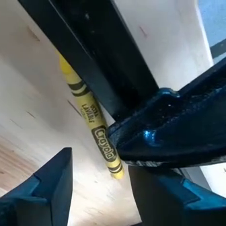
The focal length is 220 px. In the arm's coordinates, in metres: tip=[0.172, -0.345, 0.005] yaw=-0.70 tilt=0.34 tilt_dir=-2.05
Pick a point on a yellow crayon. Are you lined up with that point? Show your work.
Yellow crayon: at (87, 115)
Going straight down, the gripper lands at: (104, 147)
Offset right in the picture: about -0.009 m
Offset up in the picture: about 0.021 m
Picture right, in the arm's axes = (cos(yaw), sin(yaw)) = (cos(-0.70), sin(-0.70)) = (0.765, -0.644)
Picture up, in the arm's axes = (-sin(yaw), cos(yaw)) = (0.644, 0.765)
Move = offset right * picture right + offset up * picture up = -0.009 * (0.765, -0.644) + 0.021 * (0.644, 0.765) = (0.007, 0.022) m
New position = tip + move = (0.172, -0.345) + (0.007, 0.022) = (0.179, -0.323) m
Length of the move = sqrt(0.007^2 + 0.022^2) = 0.023 m
Lined up (within 0.02 m)? 0.023 >= 0.02, so no
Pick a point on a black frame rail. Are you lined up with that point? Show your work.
Black frame rail: at (89, 54)
Going straight down, the gripper lands at: (104, 147)
Offset right in the picture: about -0.009 m
Offset up in the picture: about 0.056 m
Picture right, in the arm's axes = (cos(yaw), sin(yaw)) = (cos(-0.70), sin(-0.70)) = (0.765, -0.644)
Picture up, in the arm's axes = (-sin(yaw), cos(yaw)) = (0.644, 0.765)
Move = offset right * picture right + offset up * picture up = -0.009 * (0.765, -0.644) + 0.056 * (0.644, 0.765) = (0.029, 0.049) m
New position = tip + move = (0.172, -0.345) + (0.029, 0.049) = (0.201, -0.296) m
Length of the move = sqrt(0.029^2 + 0.049^2) = 0.057 m
Lined up (within 0.02 m)? 0.057 >= 0.02, so no
